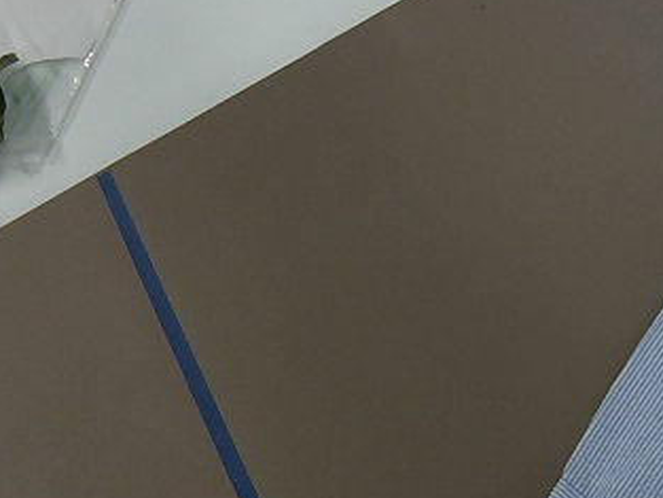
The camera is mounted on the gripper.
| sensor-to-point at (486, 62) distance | 24.3 in |
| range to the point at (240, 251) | 23.9 in |
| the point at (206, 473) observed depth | 21.6 in |
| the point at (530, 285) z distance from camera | 21.3 in |
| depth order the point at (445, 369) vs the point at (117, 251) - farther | the point at (117, 251) |
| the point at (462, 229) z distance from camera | 22.4 in |
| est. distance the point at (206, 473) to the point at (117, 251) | 6.3 in |
